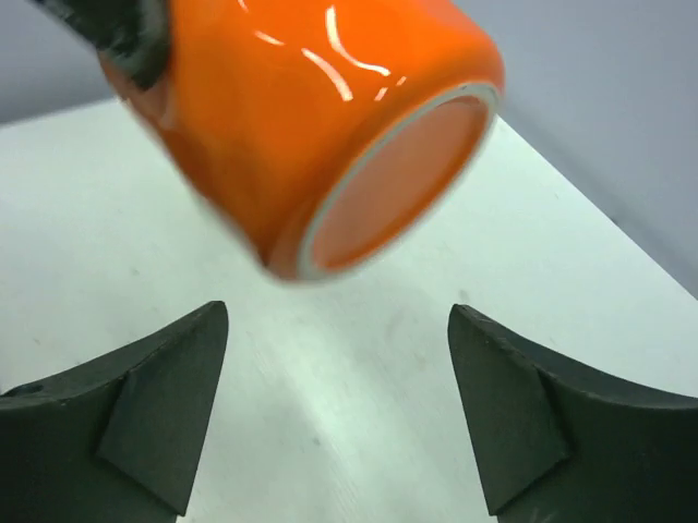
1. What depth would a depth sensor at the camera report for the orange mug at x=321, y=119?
8.2 cm
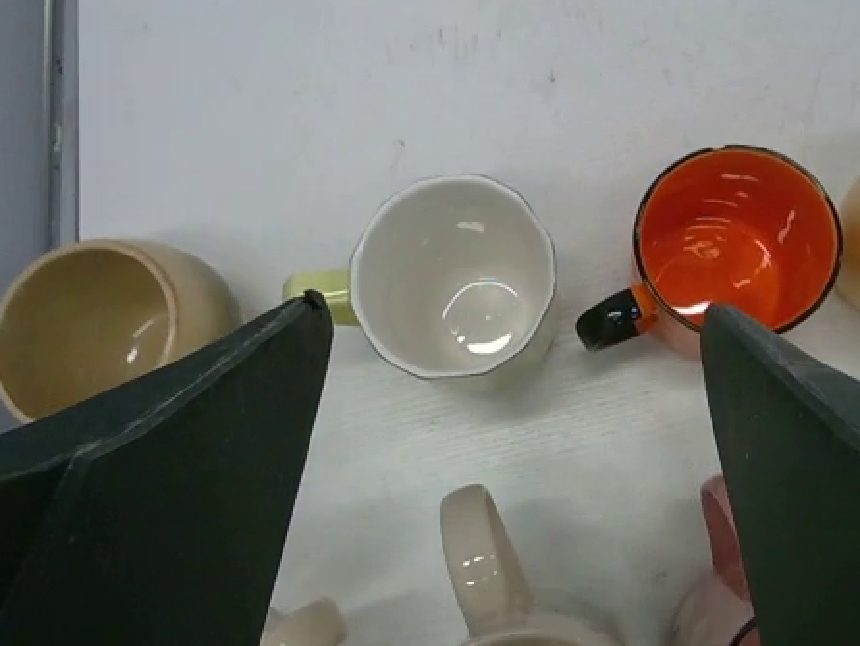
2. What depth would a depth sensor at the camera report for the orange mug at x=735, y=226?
39.6 cm
